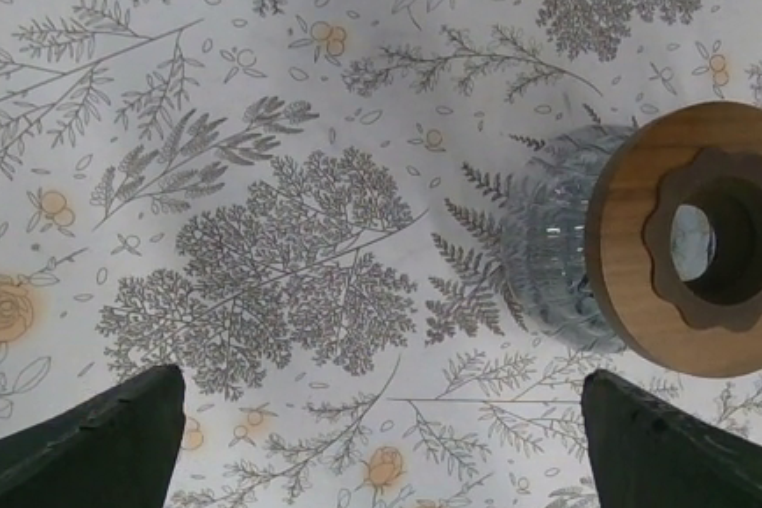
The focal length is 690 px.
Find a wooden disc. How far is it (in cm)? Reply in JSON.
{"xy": [648, 322], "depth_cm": 23.9}
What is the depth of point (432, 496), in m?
0.340
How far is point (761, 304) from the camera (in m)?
0.248
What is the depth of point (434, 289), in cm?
33.5
